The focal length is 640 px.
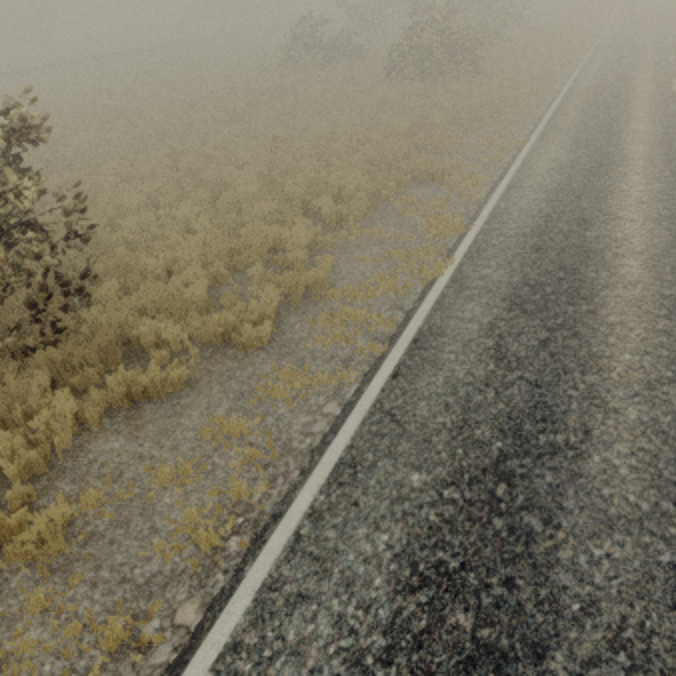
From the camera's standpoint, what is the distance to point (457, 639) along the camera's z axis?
4885 mm

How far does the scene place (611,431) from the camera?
6.77 metres

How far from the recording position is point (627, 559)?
5.42 meters

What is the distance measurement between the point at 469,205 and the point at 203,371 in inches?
303

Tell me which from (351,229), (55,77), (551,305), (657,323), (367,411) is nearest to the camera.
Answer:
(367,411)

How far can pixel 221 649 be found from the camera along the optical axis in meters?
4.93

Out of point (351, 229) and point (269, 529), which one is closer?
point (269, 529)

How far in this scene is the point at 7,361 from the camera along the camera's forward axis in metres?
8.39

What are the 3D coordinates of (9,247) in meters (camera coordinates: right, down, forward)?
(-4.89, -1.36, 9.06)

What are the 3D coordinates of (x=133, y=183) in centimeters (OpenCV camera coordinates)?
(-535, -406, 1599)

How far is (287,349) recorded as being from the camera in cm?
896

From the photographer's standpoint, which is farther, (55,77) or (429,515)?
(55,77)

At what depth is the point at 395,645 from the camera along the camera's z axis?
192 inches

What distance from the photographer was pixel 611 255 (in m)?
10.5

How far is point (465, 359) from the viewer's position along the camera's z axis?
8151mm

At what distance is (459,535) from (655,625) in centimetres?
149

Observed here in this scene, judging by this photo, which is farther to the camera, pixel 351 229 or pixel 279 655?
pixel 351 229

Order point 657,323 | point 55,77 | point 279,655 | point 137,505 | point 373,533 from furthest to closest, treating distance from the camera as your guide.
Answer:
point 55,77
point 657,323
point 137,505
point 373,533
point 279,655

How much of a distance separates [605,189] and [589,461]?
28.8 feet

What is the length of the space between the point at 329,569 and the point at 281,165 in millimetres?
12614

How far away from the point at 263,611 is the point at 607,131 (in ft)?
55.3

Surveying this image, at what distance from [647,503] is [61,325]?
23.4 ft

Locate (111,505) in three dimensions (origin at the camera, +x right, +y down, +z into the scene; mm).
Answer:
(-2305, 1662, 6467)
